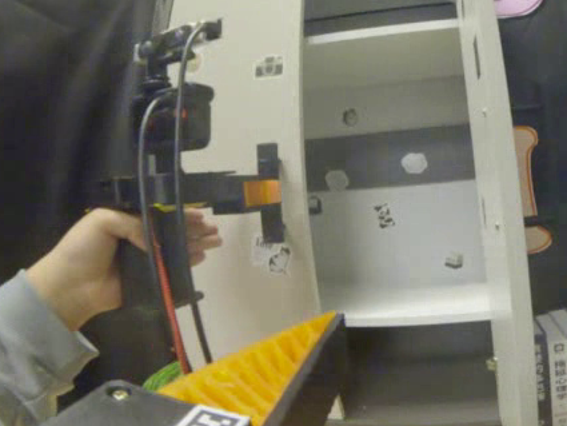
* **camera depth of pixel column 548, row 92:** 28.8 inches
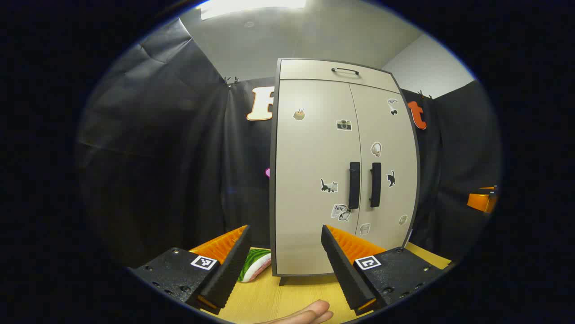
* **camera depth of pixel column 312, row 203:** 14.9 inches
